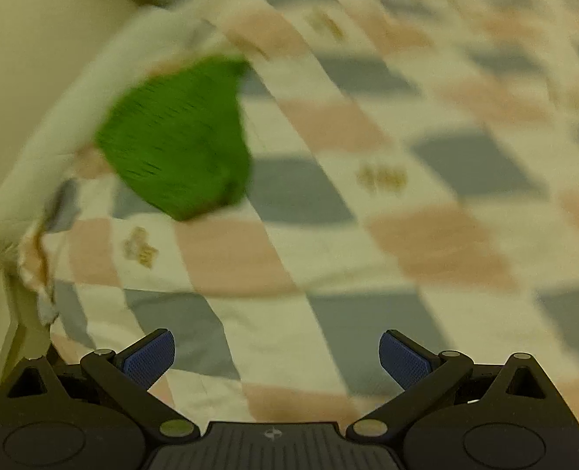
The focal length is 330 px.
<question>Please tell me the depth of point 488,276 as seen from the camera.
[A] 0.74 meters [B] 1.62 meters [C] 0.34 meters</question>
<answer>C</answer>
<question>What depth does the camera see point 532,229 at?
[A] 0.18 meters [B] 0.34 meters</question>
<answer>B</answer>
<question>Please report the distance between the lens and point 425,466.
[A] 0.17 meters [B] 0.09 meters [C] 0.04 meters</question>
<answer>C</answer>
